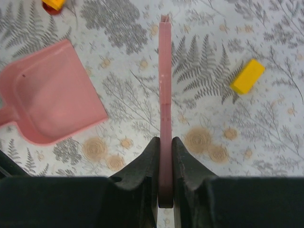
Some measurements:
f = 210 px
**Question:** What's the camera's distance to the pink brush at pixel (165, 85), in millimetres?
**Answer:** Approximately 156 mm

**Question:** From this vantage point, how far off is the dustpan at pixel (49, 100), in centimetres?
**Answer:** Approximately 35.2 cm

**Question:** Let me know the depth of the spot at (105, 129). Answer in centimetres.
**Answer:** Approximately 34.7 cm

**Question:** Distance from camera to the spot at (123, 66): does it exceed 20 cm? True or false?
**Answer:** True

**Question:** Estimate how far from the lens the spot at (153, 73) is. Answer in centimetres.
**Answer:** Approximately 33.7 cm

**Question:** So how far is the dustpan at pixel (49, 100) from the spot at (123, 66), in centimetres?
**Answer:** Approximately 13.4 cm

